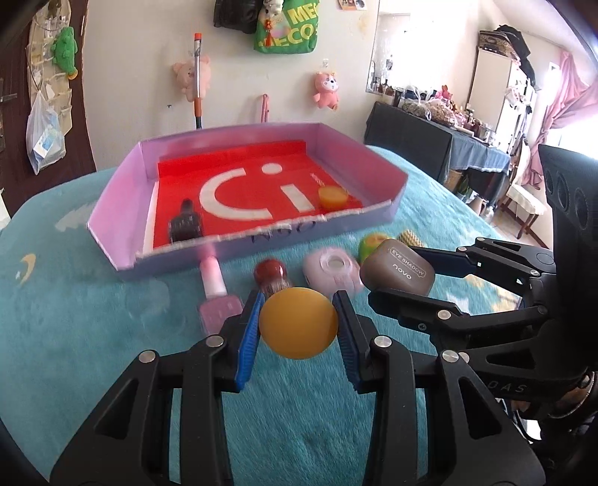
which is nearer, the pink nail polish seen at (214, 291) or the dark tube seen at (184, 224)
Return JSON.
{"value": "pink nail polish"}
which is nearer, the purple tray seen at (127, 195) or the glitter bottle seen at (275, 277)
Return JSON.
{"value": "glitter bottle"}
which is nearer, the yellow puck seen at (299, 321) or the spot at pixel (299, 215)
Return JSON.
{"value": "yellow puck seen at (299, 321)"}
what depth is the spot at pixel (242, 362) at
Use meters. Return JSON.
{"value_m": 0.071}
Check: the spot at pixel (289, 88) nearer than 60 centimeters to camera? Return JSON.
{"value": false}
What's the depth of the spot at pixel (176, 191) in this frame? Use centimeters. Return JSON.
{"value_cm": 28.5}
